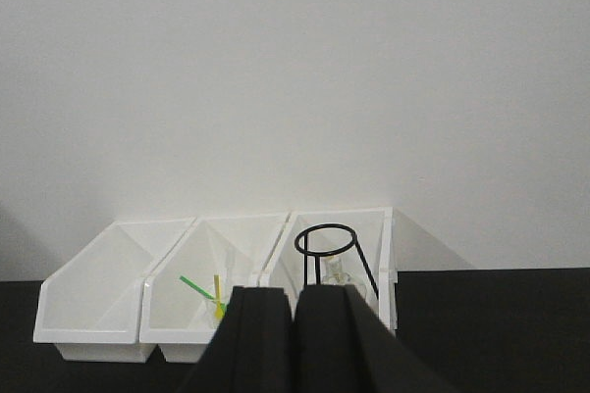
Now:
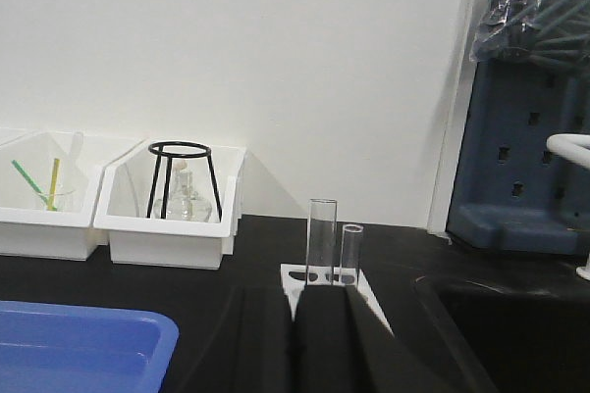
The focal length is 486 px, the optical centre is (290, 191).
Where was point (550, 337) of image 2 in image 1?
out of view
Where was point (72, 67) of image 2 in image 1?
[214, 159]
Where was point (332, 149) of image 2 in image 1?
[490, 196]
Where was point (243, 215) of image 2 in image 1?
[399, 274]
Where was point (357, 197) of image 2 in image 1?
[529, 242]
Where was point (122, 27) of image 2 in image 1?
[251, 115]
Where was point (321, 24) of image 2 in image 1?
[458, 66]
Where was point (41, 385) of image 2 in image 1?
out of view
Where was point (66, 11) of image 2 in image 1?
[199, 110]
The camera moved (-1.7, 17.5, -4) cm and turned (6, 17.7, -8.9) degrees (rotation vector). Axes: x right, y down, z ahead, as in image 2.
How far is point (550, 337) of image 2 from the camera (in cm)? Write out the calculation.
Match in image 1: out of view, so can't triangulate
Depth by eye: about 62.7 cm
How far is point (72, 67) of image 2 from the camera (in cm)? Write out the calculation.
Match in image 1: (214, 159)
Lens distortion: small
Corrected for the turn = (214, 159) rotated by (-6, -17.7, 8.9) degrees = (50, 184)
Disparity in y = 184 - 67 = 117 px
Pixels from centre = 184 - 191 = -7 px
Depth = (focal length * move down - pixels from centre * move ahead) / disparity = (486 * 17.5 - (-7) * (-4)) / 117 = (8505 - 28) / 117 = 8477 / 117 = 72.5 cm
